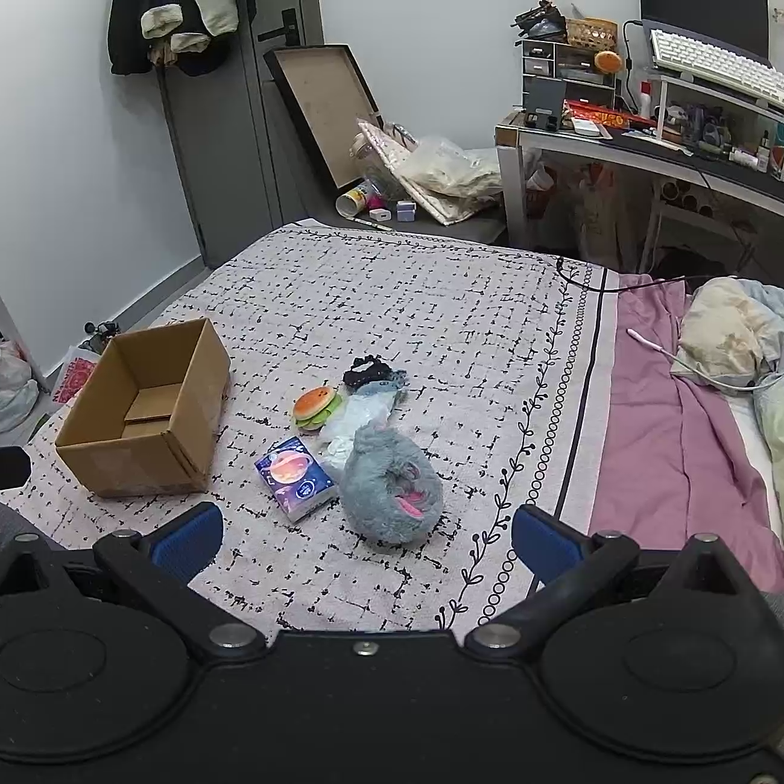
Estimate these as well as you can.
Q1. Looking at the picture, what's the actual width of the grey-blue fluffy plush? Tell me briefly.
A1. 88 millimetres

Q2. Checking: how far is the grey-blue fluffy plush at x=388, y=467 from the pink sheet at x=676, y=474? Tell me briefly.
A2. Best guess: 308 millimetres.

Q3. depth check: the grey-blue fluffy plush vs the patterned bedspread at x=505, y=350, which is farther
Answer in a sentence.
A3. That would be the patterned bedspread.

